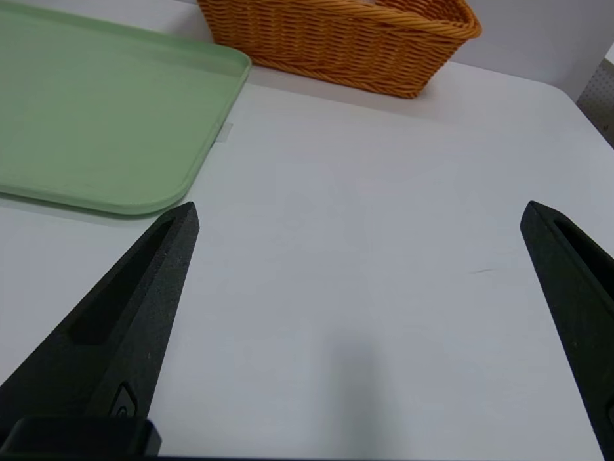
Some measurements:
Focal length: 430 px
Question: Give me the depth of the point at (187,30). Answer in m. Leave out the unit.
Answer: 0.501

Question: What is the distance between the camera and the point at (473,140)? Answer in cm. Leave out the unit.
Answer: 41.7

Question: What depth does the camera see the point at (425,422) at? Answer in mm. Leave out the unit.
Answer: 193

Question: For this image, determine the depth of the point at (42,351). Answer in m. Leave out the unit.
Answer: 0.071

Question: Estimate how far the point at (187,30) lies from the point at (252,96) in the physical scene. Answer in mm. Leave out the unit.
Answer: 169

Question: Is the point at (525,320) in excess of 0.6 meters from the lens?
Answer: No.

